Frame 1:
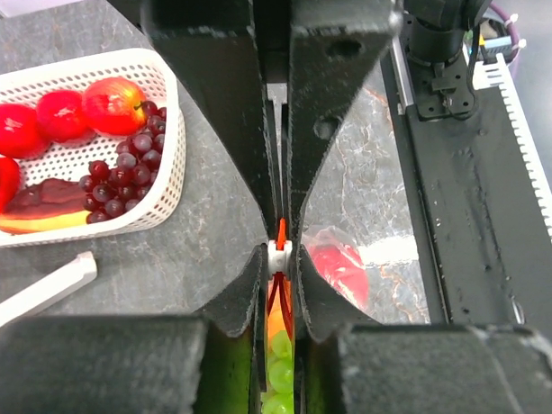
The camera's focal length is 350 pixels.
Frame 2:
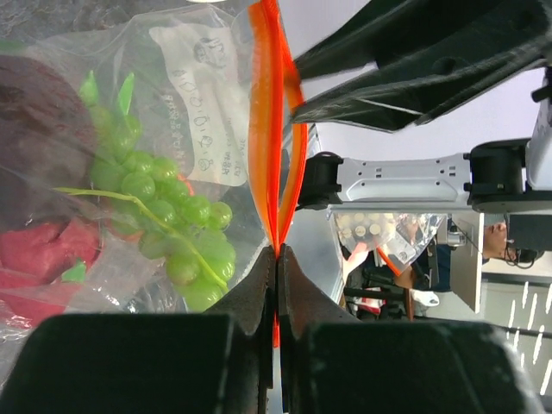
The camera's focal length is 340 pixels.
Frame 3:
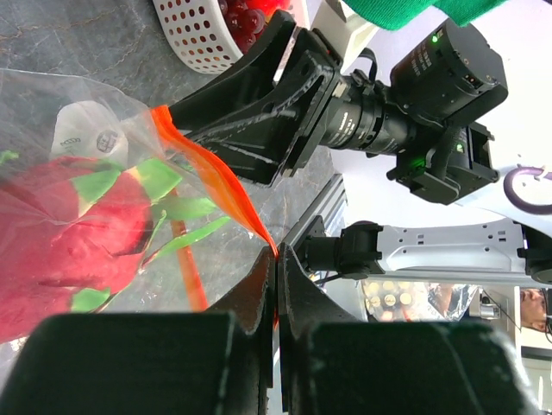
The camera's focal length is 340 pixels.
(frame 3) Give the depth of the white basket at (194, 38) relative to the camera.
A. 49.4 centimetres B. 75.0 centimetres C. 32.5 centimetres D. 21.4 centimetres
C. 32.5 centimetres

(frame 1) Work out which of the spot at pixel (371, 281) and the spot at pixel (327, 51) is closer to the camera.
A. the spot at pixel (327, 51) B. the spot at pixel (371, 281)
A. the spot at pixel (327, 51)

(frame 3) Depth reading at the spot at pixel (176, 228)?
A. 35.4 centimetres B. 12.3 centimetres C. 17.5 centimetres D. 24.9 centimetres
A. 35.4 centimetres

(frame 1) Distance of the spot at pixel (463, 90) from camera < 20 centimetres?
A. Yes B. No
B. No

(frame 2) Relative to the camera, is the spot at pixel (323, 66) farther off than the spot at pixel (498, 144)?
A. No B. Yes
A. No

